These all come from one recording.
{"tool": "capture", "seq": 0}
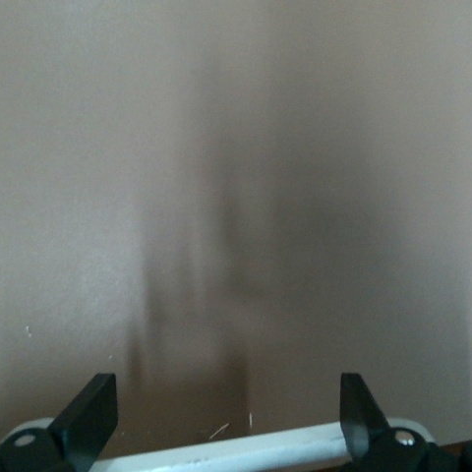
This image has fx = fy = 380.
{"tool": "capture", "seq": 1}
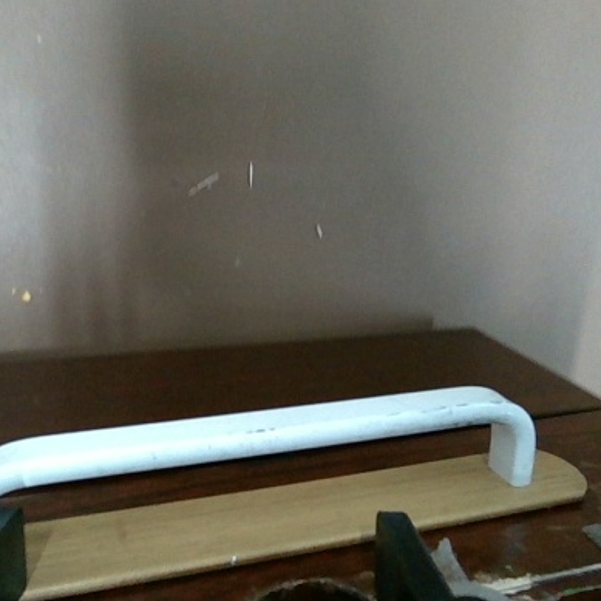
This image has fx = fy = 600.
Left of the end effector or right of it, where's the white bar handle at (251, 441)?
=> Right.
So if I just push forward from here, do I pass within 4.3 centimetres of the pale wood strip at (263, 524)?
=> Yes.
